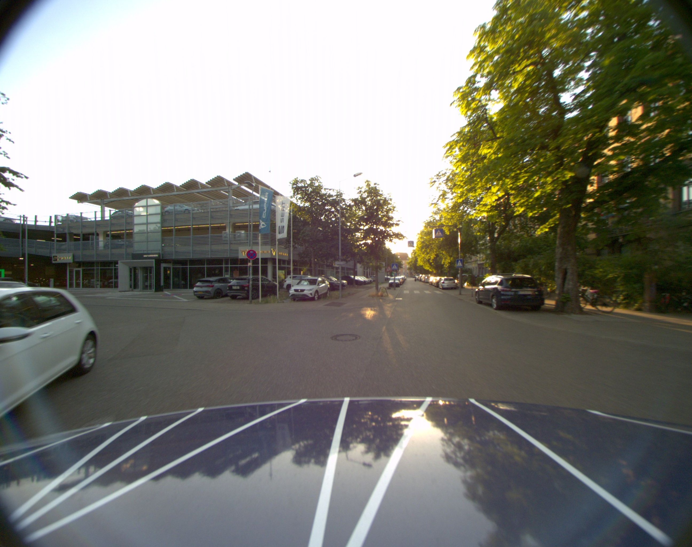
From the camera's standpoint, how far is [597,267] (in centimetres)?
1336

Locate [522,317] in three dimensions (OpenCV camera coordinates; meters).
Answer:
(7.16, 1.70, 9.91)

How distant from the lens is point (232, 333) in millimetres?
7185

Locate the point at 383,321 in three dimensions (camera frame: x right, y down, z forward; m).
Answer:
(1.29, 1.62, 8.62)

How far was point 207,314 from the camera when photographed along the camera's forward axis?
11.0m

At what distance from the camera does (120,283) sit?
78.2ft

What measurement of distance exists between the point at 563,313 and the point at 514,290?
200cm

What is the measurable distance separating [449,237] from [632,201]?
18283 mm

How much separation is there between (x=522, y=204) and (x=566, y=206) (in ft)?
5.34

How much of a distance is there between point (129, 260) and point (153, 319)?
19173 millimetres

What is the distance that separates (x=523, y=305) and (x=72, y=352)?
13486 millimetres

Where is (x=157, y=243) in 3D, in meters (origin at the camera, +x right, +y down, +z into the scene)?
(-18.79, -3.17, 24.00)

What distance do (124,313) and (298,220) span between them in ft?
43.2

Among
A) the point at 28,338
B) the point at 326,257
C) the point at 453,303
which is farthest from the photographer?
the point at 326,257

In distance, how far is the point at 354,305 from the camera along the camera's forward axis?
14307 mm

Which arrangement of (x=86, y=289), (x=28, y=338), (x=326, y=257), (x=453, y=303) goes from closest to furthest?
(x=28, y=338)
(x=453, y=303)
(x=326, y=257)
(x=86, y=289)

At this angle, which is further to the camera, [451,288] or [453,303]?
[451,288]

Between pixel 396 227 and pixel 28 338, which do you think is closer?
pixel 28 338

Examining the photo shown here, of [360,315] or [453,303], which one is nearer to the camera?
[360,315]

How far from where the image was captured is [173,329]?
7.90m

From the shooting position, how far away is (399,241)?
62.6ft

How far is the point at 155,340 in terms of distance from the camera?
6504 mm

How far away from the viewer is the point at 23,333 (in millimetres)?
2858
